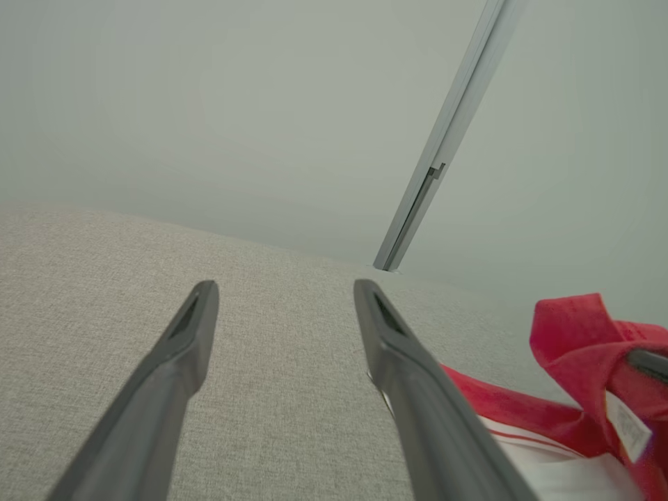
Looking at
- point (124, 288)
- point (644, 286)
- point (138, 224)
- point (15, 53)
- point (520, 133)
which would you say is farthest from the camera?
point (644, 286)

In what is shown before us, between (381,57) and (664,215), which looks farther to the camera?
(664,215)

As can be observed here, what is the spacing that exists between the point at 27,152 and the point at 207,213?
1.212 feet

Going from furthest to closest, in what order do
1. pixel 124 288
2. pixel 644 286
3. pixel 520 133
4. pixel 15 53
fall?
pixel 644 286
pixel 520 133
pixel 15 53
pixel 124 288

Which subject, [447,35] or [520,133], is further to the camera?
[520,133]

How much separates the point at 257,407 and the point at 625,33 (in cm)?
91.9

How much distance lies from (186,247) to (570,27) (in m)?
0.788

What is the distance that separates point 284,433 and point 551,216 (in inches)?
33.37

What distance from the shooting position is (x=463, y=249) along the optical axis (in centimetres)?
85.5

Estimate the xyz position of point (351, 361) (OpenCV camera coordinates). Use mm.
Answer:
(15, 93, 284)

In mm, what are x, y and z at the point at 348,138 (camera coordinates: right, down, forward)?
(29, -223, 699)

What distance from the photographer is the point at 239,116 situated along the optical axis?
646 mm

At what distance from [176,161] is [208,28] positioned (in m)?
0.244

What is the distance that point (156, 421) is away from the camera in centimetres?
5.9

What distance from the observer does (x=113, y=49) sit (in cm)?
55.9

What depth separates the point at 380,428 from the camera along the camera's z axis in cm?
23.5

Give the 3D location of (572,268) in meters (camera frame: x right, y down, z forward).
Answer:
(0.596, 0.046, 0.909)

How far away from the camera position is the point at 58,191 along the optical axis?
2.116ft

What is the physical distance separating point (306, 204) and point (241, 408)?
0.571 meters

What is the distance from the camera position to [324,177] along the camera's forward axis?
0.726m

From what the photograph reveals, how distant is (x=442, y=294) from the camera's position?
485 mm

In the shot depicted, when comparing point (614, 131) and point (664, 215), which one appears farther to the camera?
point (664, 215)

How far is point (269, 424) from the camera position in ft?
0.684
